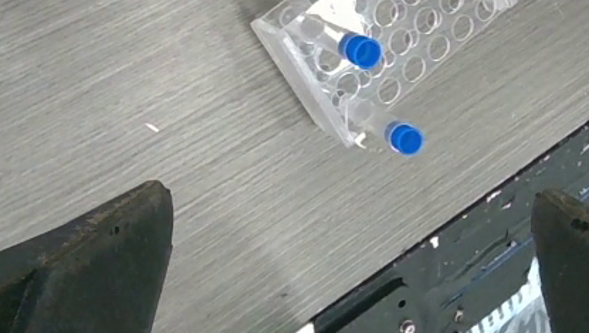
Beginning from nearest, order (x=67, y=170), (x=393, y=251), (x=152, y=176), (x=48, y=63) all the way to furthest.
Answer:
(x=48, y=63) < (x=67, y=170) < (x=152, y=176) < (x=393, y=251)

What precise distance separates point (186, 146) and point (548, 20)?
0.261 metres

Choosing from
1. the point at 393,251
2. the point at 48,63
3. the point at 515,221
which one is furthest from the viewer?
the point at 515,221

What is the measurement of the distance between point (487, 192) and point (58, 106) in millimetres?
295

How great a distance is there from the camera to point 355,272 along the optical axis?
1.345 feet

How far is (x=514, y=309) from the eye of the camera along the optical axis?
1.640ft

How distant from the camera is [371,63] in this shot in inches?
9.93

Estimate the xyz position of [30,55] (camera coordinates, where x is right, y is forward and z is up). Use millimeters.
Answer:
(-113, 275, 48)

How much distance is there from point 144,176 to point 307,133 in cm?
9.2

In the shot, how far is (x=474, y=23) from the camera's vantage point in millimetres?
337

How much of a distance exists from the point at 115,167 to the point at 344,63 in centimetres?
12.6

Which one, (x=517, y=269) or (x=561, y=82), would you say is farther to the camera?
(x=517, y=269)

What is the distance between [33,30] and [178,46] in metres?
0.063

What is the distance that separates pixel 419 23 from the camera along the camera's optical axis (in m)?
0.326

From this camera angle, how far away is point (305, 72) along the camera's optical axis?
0.305 m

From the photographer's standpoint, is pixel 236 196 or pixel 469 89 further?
pixel 469 89

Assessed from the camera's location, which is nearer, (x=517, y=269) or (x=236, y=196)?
(x=236, y=196)

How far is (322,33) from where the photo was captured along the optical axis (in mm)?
308

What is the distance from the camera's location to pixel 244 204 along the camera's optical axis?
35.2 centimetres

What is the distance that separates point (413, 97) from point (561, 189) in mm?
183

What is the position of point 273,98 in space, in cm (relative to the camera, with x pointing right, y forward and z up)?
(-1.1, 33.4, 3.7)

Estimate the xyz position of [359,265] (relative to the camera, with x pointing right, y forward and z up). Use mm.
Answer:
(44, 408, -65)

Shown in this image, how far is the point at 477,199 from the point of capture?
441 millimetres
